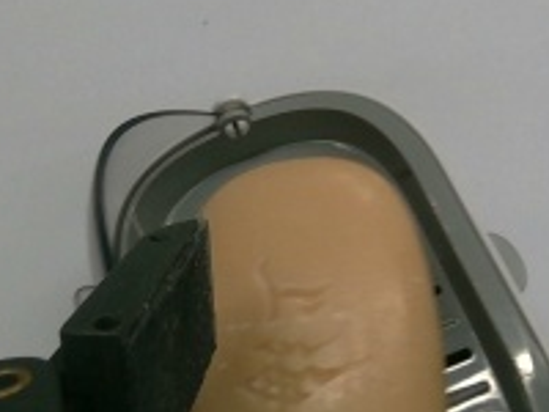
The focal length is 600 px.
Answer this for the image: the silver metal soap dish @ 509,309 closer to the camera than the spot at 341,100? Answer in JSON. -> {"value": true}
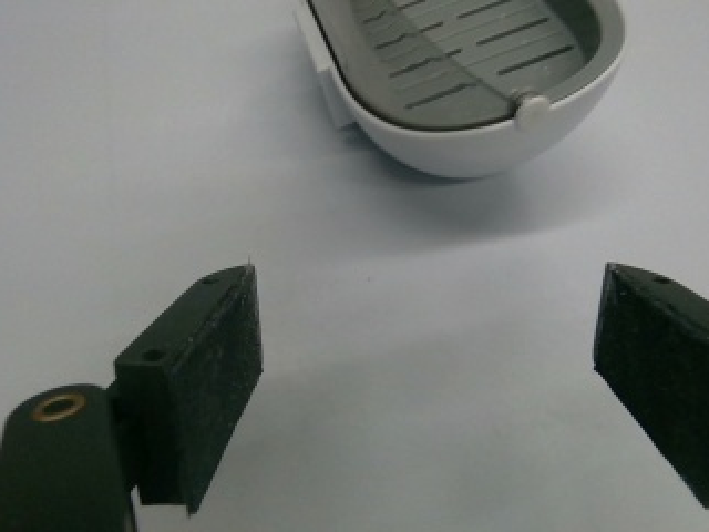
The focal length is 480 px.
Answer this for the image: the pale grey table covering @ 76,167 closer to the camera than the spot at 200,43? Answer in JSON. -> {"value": true}
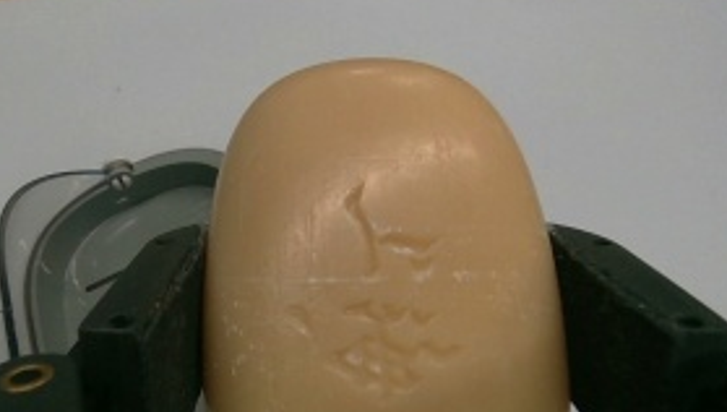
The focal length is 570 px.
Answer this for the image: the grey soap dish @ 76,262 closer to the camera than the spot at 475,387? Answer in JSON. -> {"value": false}
